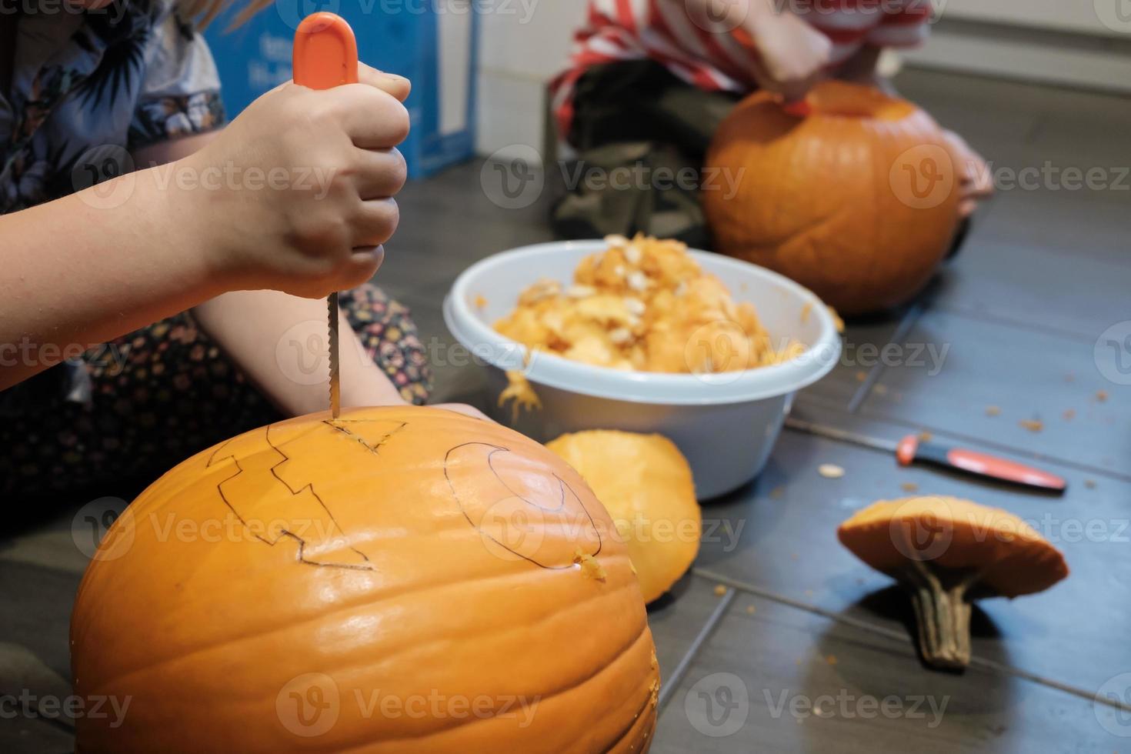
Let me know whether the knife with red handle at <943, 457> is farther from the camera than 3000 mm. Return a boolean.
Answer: False
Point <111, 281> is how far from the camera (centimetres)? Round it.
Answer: 79 cm.
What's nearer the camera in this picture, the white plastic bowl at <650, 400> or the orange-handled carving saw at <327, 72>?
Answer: The orange-handled carving saw.
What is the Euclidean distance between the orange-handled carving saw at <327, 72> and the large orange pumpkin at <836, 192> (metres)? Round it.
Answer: 0.78 m.
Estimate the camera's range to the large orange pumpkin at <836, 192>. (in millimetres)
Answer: 1465 mm.
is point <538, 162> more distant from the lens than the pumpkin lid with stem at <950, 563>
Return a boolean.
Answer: True
